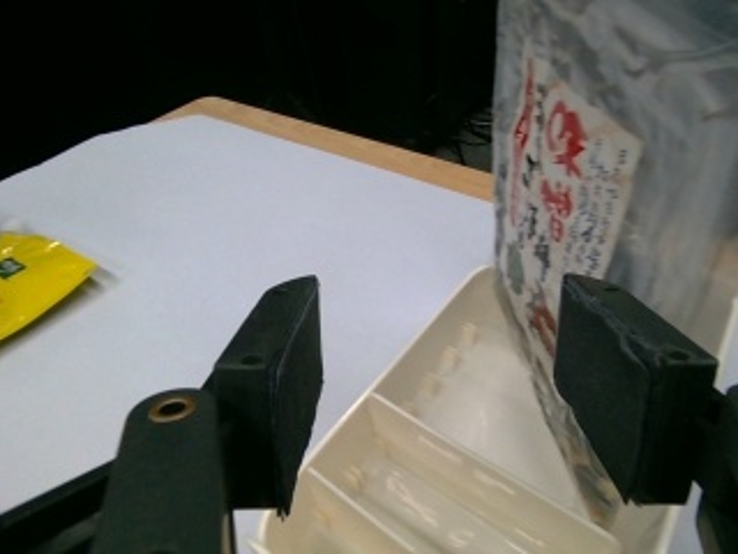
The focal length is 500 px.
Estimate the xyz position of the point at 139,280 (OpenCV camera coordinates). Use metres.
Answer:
(-0.189, 0.003, 0.423)

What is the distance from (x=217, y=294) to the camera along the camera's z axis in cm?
40.3

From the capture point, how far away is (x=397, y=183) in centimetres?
50.1

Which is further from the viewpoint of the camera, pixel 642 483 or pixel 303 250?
pixel 303 250

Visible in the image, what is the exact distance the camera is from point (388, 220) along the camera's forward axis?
457 mm

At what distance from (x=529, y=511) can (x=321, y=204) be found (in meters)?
0.335

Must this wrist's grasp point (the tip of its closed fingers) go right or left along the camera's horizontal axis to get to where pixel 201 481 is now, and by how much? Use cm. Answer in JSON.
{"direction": "left", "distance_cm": 3.3}

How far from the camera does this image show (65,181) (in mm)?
555

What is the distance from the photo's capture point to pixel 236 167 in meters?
0.549

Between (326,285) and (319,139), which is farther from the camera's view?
(319,139)

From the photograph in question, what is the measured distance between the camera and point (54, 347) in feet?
1.228

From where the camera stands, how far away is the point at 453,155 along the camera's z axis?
1790mm

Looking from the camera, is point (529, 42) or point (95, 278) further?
point (95, 278)

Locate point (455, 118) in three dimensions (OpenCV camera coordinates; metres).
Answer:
(0.322, -0.585, 1.838)

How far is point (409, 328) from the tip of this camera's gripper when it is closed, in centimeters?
24.7

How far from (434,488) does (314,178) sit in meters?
0.344

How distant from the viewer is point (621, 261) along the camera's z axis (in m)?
0.147

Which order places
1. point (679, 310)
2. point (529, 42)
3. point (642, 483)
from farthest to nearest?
point (529, 42) > point (679, 310) > point (642, 483)

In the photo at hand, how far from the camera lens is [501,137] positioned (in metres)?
0.247

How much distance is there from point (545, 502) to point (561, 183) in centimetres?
13.7

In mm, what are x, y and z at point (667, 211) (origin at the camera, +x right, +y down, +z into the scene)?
(77, -17, 124)

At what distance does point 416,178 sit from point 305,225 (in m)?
0.131

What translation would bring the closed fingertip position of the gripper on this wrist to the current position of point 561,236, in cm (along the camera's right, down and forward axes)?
(5.7, -2.4, 7.2)

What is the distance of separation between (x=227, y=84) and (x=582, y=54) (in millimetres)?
1535

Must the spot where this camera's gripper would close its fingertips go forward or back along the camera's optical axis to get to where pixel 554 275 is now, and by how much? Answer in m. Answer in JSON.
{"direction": "forward", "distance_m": 0.083}

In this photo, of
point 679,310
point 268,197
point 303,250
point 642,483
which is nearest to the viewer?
point 642,483

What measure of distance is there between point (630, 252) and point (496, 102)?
13.0 cm
